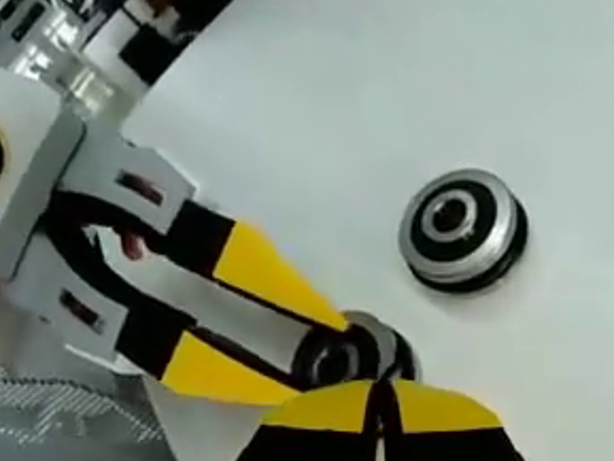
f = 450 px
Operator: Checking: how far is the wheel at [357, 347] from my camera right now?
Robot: 0.145m
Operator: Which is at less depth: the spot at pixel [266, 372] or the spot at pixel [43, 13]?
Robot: the spot at pixel [266, 372]
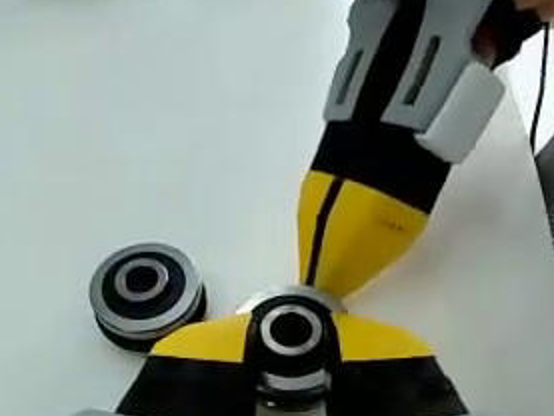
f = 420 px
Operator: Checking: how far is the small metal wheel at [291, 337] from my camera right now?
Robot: 0.136m
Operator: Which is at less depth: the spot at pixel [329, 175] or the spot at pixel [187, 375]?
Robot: the spot at pixel [187, 375]
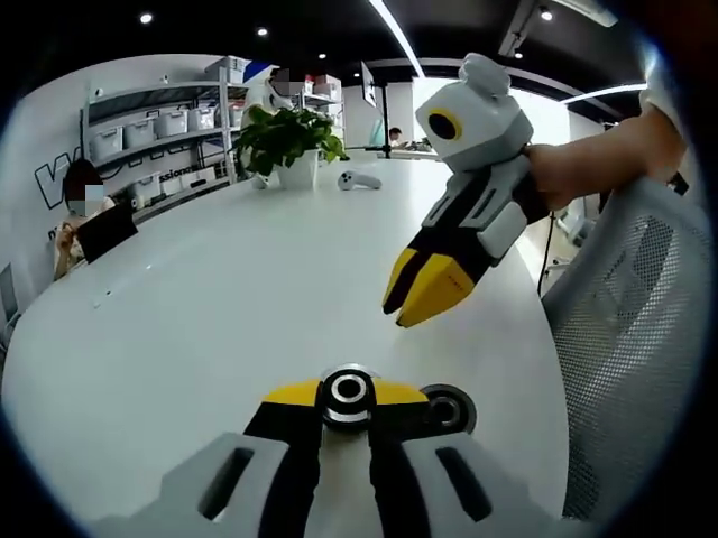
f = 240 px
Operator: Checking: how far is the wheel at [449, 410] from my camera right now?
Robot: 0.106m
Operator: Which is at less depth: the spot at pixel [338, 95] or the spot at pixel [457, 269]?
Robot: the spot at pixel [457, 269]
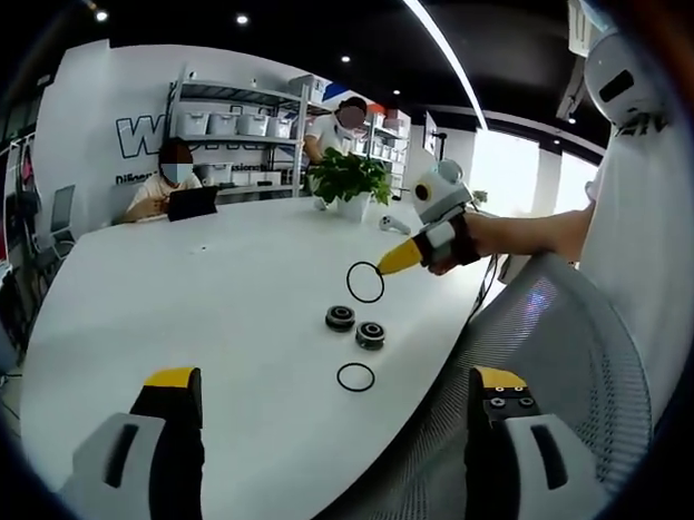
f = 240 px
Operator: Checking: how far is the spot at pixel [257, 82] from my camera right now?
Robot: 2.338m
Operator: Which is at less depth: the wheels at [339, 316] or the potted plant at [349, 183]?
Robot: the wheels
